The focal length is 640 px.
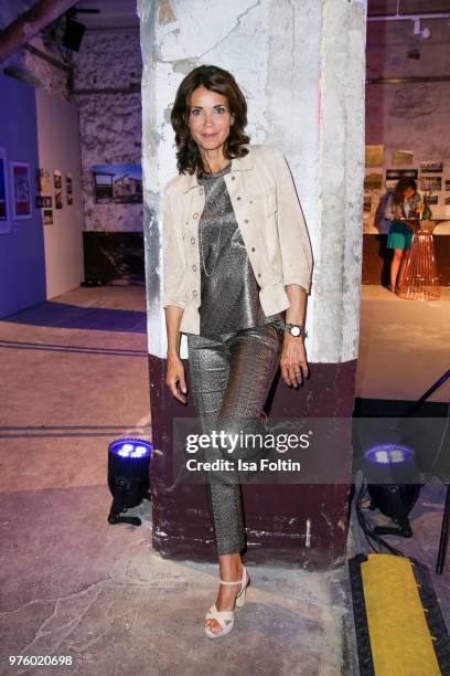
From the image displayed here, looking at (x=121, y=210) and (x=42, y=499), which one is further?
(x=121, y=210)

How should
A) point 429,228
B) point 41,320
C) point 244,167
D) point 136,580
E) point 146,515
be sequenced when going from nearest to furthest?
1. point 244,167
2. point 136,580
3. point 146,515
4. point 41,320
5. point 429,228

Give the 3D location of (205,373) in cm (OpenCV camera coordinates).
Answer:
(-7, 12, 215)

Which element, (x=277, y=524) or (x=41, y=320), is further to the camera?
(x=41, y=320)

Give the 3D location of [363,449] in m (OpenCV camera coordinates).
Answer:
(0.68, 0.54, 3.13)

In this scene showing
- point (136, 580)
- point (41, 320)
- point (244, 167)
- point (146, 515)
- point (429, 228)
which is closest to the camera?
point (244, 167)

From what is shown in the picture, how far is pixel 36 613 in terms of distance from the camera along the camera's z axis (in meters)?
2.28

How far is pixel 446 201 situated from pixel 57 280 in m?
6.50

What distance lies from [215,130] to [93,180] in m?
9.58

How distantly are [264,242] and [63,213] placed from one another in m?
8.99

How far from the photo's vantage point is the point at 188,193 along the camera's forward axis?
83.7 inches

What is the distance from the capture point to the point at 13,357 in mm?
6090

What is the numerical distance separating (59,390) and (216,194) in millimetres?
3307

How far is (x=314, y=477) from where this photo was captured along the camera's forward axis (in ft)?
8.22

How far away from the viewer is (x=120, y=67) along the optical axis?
1066 centimetres

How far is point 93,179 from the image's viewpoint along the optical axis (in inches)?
438

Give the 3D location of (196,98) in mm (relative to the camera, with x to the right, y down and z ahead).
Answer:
(-91, -770, 2057)

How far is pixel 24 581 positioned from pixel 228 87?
1967mm

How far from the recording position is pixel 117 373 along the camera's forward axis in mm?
5461

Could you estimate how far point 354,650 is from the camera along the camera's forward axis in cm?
210

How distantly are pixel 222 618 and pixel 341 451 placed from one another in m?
0.75

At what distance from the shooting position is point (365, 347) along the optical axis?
20.2 ft
